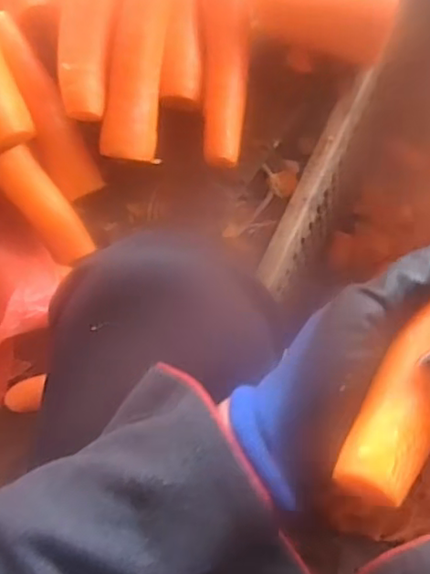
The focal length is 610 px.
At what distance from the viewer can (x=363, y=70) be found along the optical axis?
0.50 metres

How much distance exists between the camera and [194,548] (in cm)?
26.5

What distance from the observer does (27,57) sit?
0.50m

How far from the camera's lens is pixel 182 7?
507 mm

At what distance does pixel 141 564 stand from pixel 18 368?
300 millimetres

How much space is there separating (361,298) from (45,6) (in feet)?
1.25

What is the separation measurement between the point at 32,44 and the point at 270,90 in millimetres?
194

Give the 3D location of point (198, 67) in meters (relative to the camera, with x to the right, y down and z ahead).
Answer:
(-0.011, -0.176, 0.507)

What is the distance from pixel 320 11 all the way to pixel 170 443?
370 mm

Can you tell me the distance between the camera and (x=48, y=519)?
275mm

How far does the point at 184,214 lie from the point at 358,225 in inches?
11.82

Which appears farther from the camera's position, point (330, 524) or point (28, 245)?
point (330, 524)

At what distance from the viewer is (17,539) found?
269mm

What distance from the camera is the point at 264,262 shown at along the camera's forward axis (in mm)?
505

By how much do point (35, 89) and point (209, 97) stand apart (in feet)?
0.44

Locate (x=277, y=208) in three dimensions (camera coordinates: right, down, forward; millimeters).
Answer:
(55, -66, 522)

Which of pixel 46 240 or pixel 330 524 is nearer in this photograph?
pixel 46 240

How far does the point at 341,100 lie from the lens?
1.680ft

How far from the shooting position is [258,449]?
275mm

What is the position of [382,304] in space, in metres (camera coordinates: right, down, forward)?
(0.081, 0.009, 0.283)
